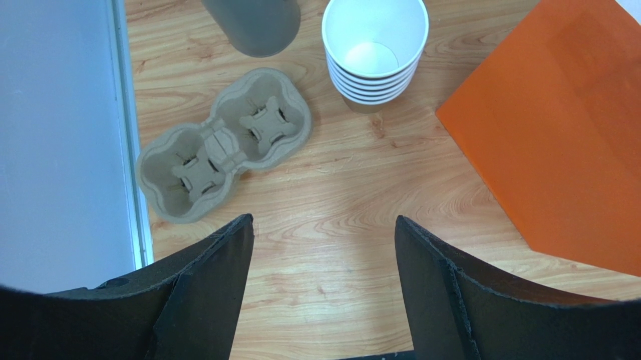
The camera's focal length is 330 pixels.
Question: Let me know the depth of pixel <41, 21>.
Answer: About 394 mm.

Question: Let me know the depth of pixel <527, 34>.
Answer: About 205 mm.

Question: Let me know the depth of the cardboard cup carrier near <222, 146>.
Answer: About 369 mm.

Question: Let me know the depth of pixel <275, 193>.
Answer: About 427 mm.

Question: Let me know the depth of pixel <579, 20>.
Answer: About 168 mm.

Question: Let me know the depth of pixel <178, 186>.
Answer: About 405 mm.

